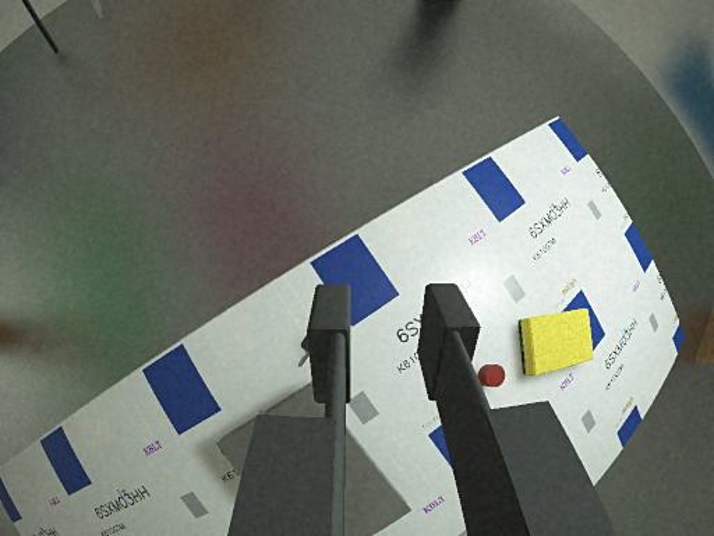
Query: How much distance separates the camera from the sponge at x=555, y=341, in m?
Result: 0.36 meters
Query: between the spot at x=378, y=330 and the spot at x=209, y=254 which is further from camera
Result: the spot at x=209, y=254
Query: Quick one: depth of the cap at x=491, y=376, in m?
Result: 0.35 meters
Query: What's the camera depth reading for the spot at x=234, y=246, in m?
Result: 1.25 meters
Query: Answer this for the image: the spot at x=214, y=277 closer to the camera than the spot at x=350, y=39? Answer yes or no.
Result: yes
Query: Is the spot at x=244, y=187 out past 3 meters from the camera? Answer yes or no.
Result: no
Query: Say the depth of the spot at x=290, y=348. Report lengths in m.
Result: 0.35 meters
